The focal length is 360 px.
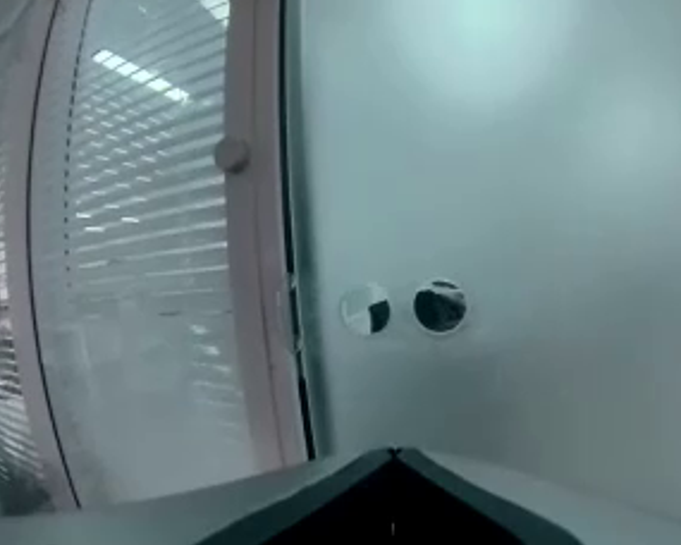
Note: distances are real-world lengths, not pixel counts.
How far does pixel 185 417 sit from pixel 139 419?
0.08 meters

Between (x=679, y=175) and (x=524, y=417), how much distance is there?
0.24 m

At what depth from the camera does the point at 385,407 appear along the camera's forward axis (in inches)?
12.06

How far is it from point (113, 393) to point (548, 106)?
1.782ft

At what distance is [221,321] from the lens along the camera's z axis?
1.105ft

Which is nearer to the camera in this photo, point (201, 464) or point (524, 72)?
point (524, 72)

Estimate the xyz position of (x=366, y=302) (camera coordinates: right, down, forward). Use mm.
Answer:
(22, 25, 306)

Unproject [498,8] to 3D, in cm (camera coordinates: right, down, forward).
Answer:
(12.5, -22.6, 24.7)

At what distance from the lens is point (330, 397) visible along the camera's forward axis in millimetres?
323

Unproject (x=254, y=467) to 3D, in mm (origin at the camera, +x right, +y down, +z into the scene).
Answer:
(-90, 192, 337)

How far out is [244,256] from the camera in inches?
12.56

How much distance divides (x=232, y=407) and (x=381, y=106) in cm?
30.8

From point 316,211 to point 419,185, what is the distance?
9.3 centimetres

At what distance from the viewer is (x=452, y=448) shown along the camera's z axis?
28.5 centimetres

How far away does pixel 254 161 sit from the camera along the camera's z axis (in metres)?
0.31

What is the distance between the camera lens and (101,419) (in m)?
0.42

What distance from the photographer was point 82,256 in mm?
407

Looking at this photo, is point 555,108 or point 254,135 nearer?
point 555,108

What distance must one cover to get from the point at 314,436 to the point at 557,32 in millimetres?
421

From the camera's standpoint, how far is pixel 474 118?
26.3 cm

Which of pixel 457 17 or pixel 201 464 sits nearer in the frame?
pixel 457 17
